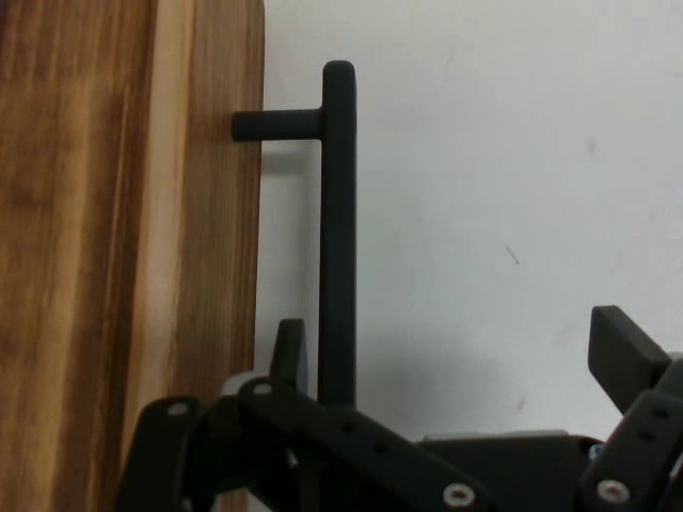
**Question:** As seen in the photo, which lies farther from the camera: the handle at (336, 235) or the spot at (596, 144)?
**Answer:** The spot at (596, 144)

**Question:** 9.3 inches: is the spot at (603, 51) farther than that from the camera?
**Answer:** Yes

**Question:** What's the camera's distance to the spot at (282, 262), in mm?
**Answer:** 330 millimetres

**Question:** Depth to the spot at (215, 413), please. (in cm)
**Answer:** 14.0 centimetres

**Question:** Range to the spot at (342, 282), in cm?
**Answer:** 25.7 centimetres

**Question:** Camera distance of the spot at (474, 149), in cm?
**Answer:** 33.4 centimetres

